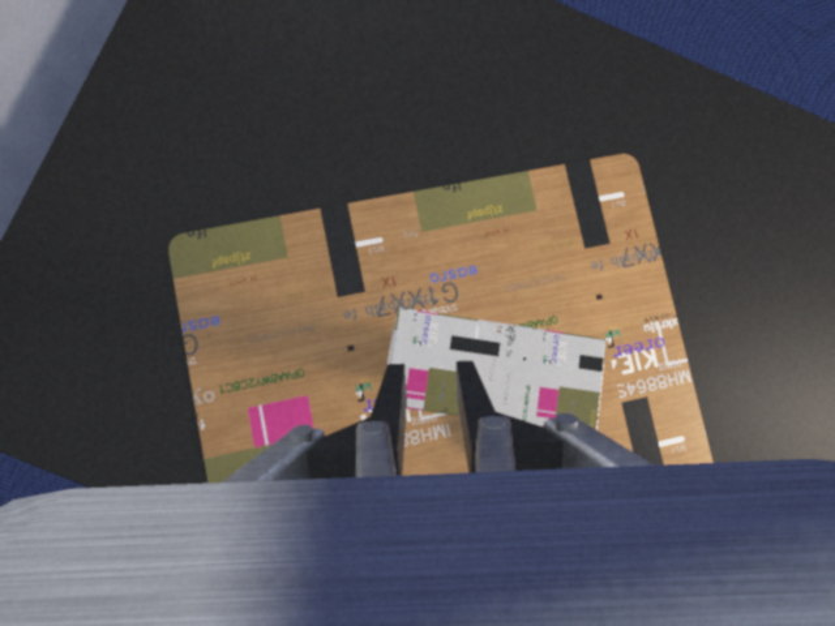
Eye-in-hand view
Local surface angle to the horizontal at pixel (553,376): 0 degrees
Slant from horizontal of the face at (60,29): 90 degrees
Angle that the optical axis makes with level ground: 84 degrees
